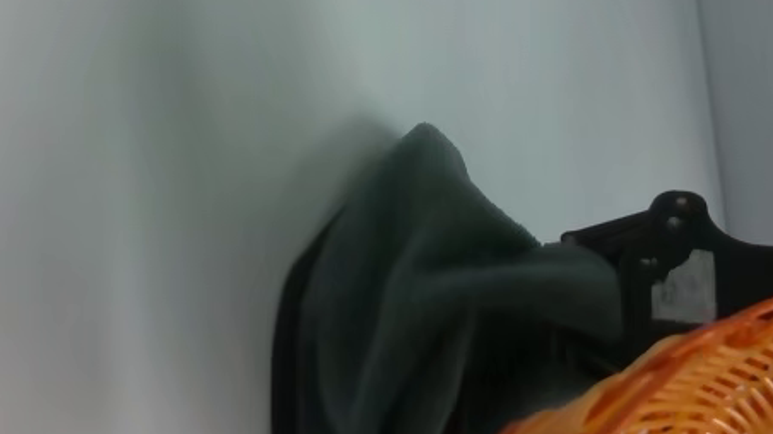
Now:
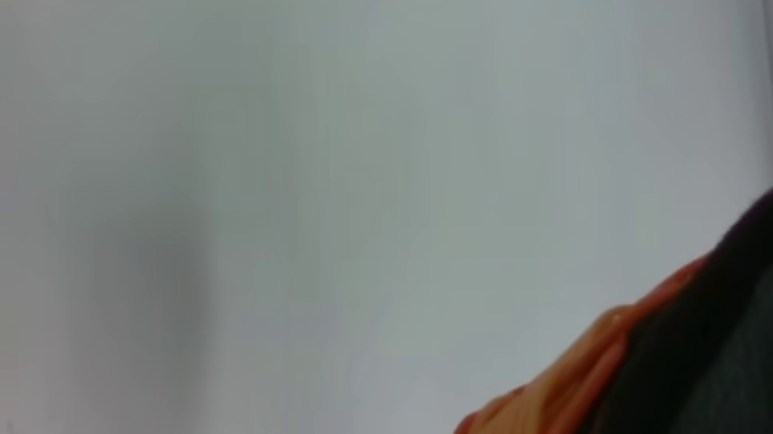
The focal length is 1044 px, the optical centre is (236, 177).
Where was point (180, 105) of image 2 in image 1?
[96, 135]
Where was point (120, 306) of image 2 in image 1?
[40, 337]
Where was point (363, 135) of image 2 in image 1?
[284, 156]
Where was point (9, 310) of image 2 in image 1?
out of view
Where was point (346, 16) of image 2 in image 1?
[263, 40]
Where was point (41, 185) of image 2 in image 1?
out of view
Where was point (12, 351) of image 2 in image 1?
out of view
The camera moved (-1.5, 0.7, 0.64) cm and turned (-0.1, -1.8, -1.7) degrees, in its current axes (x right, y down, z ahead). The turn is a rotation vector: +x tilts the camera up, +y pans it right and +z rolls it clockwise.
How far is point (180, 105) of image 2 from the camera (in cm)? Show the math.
In image 1: (96, 135)
Lens distortion: small
With the camera's turn undone = (96, 135) rotated by (0.1, 1.8, 1.7) degrees = (131, 130)
Parallax in x = 131 − 180 = -49 px
Pixels from centre = 131 − 236 = -105 px
Depth = (focal length × move right − pixels from centre × move ahead) ÷ parallax = (1044 × (-1.5) − (-105) × 0.64) ÷ (-49) = (-1566 − (-67.2)) ÷ (-49) = -1498.8 ÷ (-49) = 30.6 cm
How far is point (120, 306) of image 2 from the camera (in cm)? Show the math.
In image 1: (40, 337)
Lens distortion: small
With the camera's turn undone = (40, 337) rotated by (0.1, 1.8, 1.7) degrees = (69, 329)
Parallax in x = 69 − 120 = -51 px
Pixels from centre = 69 − 236 = -167 px
Depth = (focal length × move right − pixels from centre × move ahead) ÷ parallax = (1044 × (-1.5) − (-167) × 0.64) ÷ (-51) = (-1566 − (-106.88)) ÷ (-51) = -1459.12 ÷ (-51) = 28.6 cm
